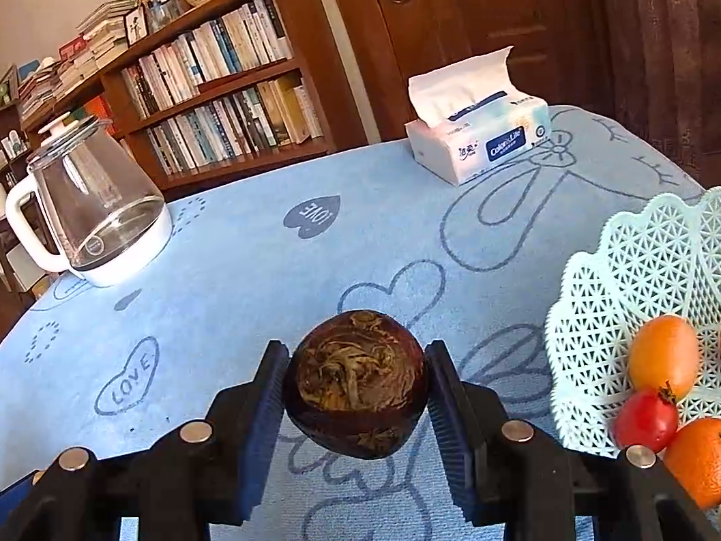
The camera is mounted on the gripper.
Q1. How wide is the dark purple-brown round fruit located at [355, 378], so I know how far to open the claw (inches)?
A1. 1.5 inches

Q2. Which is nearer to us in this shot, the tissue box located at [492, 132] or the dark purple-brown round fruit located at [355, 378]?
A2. the dark purple-brown round fruit

